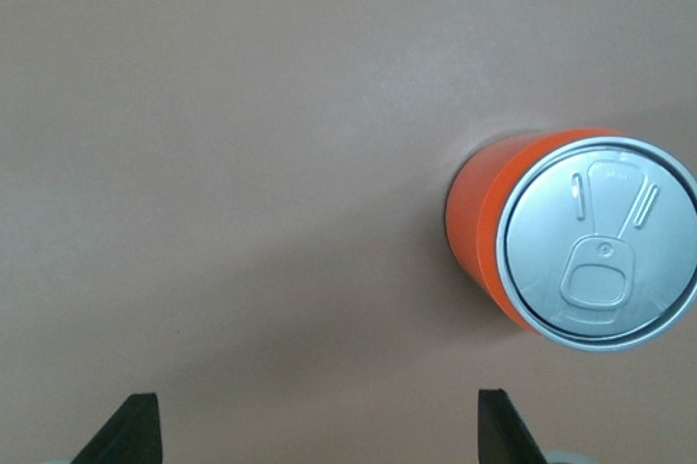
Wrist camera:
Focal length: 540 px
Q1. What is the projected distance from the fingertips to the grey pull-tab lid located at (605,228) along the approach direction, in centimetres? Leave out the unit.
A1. 24.4

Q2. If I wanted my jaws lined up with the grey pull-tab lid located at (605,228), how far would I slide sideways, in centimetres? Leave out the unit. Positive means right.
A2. 20.2

